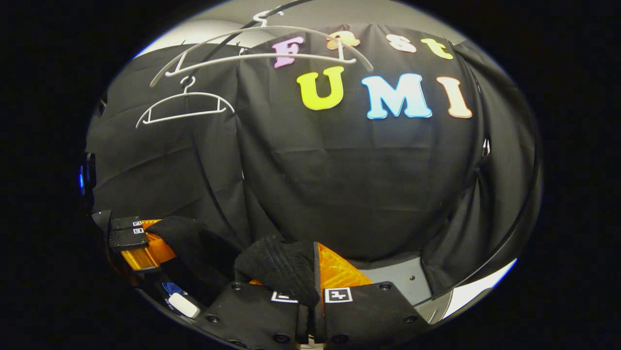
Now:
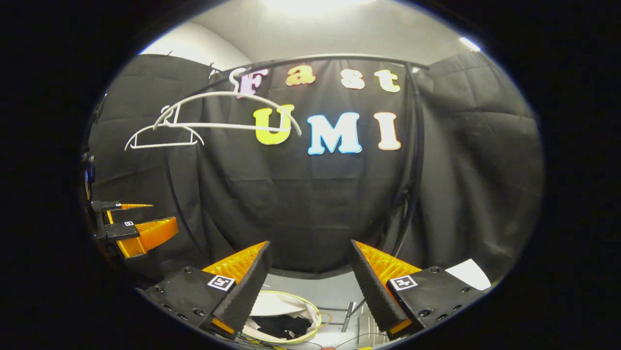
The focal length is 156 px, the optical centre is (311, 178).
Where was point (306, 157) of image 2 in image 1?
[365, 123]
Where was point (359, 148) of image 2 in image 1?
[428, 113]
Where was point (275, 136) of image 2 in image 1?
[326, 100]
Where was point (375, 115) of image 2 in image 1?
[438, 79]
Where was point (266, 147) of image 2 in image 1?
[316, 113]
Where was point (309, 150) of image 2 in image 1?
[369, 114]
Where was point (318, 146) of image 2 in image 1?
[380, 109]
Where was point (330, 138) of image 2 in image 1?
[392, 101]
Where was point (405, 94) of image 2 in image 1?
[459, 63]
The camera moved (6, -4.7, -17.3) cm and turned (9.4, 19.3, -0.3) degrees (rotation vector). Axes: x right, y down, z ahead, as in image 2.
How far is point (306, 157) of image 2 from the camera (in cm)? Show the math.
Same point in image 1: (365, 123)
Lens distortion: too large to triangulate
Depth ≈ 102.5 cm
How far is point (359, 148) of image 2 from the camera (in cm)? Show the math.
Same point in image 1: (428, 113)
Lens distortion: too large to triangulate
Depth ≈ 98.7 cm
